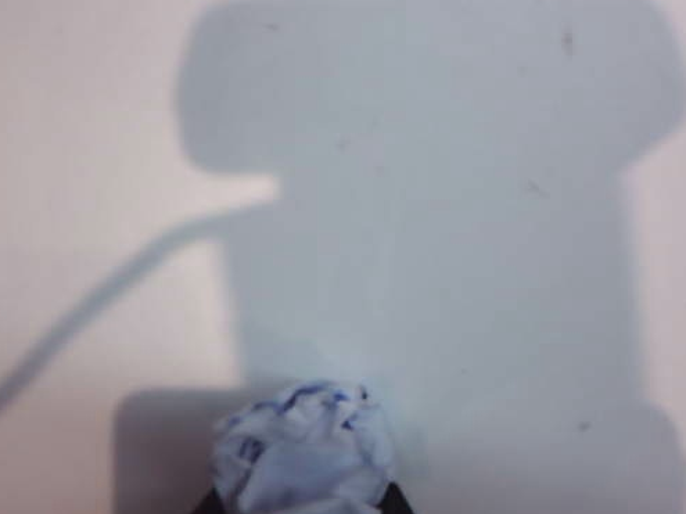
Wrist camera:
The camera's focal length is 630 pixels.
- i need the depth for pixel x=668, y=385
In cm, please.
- 10.6 cm
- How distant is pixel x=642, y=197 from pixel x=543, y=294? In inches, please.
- 0.9 in
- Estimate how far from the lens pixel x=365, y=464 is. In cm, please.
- 9.8 cm
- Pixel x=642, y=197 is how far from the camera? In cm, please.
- 10.3 cm
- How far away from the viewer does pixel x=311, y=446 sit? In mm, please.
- 95 mm
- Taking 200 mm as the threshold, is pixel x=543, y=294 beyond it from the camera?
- no
